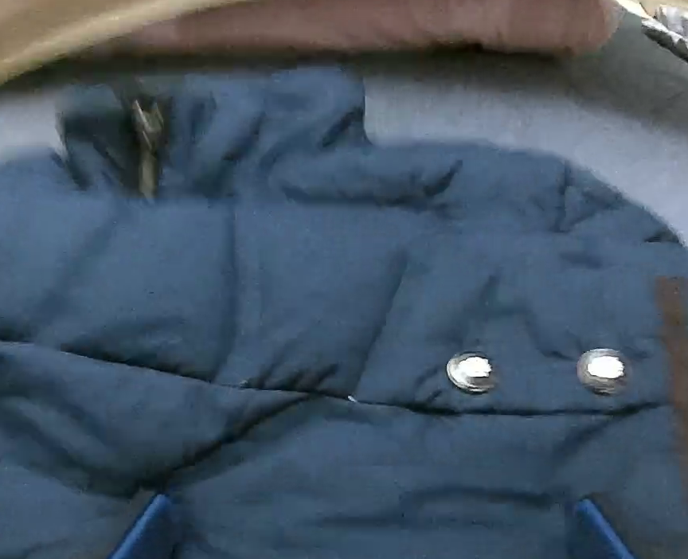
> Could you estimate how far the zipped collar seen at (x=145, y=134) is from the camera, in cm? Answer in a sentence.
The camera is separated from the zipped collar seen at (x=145, y=134) by 22.0 cm.
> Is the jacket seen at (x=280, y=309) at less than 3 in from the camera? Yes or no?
No
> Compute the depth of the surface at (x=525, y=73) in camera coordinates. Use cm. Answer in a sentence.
The surface at (x=525, y=73) sits 44.6 cm from the camera.
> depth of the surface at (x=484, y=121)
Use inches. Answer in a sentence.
The surface at (x=484, y=121) appears at a camera distance of 13.7 in.
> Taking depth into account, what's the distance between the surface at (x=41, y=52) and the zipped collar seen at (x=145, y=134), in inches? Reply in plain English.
Straight-line distance, the surface at (x=41, y=52) to the zipped collar seen at (x=145, y=134): 13.1 in.
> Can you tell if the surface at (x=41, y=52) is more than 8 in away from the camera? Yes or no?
Yes
